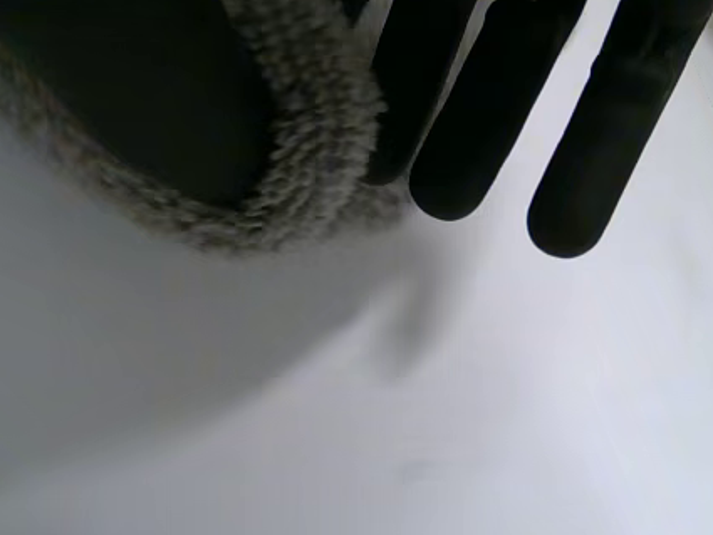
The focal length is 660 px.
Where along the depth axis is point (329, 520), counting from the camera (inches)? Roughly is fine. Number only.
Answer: 5
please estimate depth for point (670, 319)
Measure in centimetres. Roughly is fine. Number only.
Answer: 27
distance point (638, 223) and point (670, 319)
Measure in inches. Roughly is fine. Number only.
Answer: 2
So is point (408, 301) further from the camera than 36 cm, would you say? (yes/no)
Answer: No.
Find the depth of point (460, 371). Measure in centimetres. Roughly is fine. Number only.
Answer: 18
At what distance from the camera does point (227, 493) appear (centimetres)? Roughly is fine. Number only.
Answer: 12
